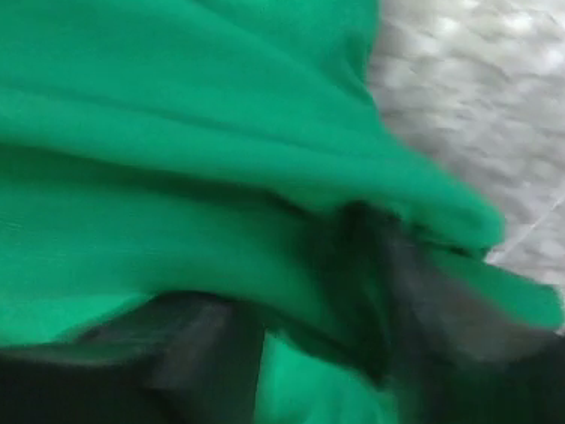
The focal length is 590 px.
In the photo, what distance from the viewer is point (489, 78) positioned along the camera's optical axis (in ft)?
0.628

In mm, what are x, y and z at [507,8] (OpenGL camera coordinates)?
(74, 67, -182)

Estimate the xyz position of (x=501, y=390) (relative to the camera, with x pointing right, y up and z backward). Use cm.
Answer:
(1.7, -1.4, -4.5)

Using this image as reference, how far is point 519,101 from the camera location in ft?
0.631

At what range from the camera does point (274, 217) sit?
0.134 m

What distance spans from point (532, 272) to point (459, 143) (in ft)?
0.189

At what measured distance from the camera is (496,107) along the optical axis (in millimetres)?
194

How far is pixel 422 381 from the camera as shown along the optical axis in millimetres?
82

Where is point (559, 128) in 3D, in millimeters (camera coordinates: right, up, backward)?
(96, 28, -193)

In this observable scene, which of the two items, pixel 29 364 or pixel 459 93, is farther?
pixel 459 93

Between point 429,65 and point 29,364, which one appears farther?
point 429,65

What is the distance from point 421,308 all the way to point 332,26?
10.6 centimetres

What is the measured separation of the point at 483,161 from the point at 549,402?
17.3 centimetres

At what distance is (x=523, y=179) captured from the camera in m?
0.202

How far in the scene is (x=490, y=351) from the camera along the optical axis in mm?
67

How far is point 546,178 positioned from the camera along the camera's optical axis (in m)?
0.200

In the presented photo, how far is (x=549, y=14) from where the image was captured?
18.1 centimetres

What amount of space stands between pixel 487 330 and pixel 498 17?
140 millimetres

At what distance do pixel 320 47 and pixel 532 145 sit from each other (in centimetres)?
8.5
